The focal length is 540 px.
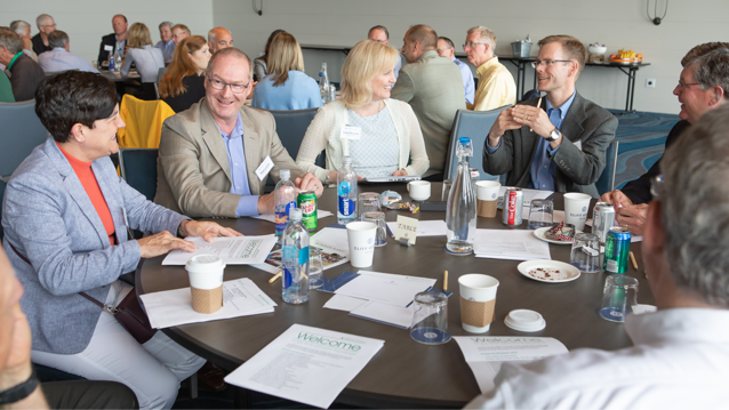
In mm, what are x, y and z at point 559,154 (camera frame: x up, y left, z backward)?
(243, -943, -2627)

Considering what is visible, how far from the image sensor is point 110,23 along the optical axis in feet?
38.8

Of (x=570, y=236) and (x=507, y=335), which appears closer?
(x=507, y=335)

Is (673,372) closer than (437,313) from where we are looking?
Yes

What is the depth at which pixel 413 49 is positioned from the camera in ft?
17.6

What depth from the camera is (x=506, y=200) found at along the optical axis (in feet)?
6.59

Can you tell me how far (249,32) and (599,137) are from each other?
12.0 metres

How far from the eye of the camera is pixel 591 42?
941 cm

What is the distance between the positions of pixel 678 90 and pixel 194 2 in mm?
12834

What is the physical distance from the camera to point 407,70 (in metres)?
4.18

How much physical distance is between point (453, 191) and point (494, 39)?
4.55 meters

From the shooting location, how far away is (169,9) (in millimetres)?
12523

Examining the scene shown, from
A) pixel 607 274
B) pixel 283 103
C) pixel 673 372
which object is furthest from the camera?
pixel 283 103

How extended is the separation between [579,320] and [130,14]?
12.8 meters

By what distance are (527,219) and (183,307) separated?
4.33ft

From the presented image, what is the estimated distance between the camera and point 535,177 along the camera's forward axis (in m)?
2.98

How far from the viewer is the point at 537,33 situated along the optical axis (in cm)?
983

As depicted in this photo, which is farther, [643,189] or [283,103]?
[283,103]

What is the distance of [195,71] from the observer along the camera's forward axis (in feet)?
15.0

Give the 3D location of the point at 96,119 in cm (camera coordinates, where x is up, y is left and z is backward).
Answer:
(28, 89, -180)

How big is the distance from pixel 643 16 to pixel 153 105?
849 cm

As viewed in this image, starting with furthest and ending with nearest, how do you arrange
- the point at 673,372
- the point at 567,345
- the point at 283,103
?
the point at 283,103 → the point at 567,345 → the point at 673,372

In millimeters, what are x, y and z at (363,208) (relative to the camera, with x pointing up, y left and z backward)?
(-13, 2, -2102)
